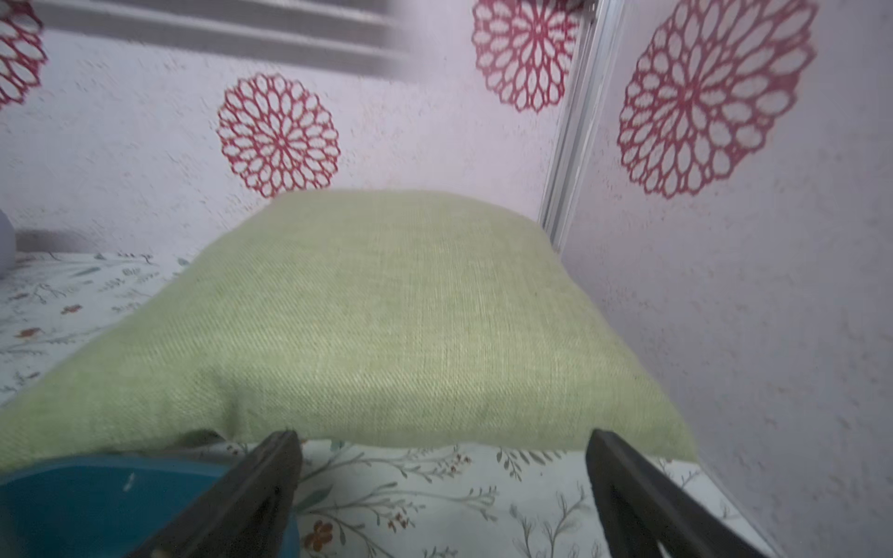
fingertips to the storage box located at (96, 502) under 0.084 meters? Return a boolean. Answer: False
